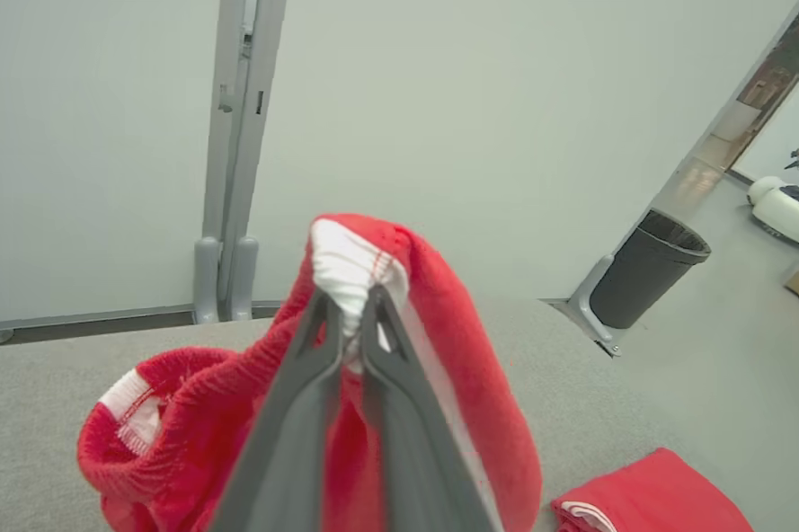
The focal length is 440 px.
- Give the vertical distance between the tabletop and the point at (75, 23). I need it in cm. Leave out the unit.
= 20.7
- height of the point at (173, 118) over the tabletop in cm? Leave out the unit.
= 10.6
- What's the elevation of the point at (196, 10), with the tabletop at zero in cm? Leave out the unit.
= 24.9
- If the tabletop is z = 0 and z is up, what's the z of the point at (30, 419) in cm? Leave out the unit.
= 0.0
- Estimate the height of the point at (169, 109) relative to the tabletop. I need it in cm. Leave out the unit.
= 11.8
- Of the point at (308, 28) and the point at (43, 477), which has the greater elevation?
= point at (308, 28)
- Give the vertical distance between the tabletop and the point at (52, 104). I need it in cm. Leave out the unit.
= 10.5
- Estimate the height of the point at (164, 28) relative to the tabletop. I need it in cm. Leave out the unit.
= 22.1
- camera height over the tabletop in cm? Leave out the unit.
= 33.1
